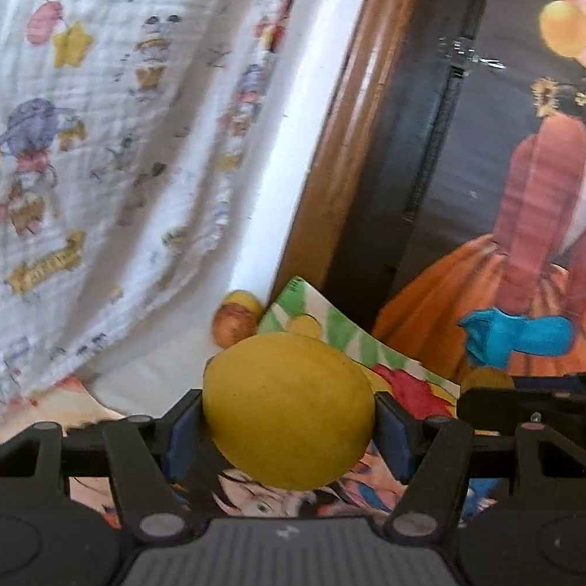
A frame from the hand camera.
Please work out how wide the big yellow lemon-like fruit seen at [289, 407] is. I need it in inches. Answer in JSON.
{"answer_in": 2.1}
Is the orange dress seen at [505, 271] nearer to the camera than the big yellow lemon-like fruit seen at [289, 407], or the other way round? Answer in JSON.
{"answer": "big yellow lemon-like fruit"}
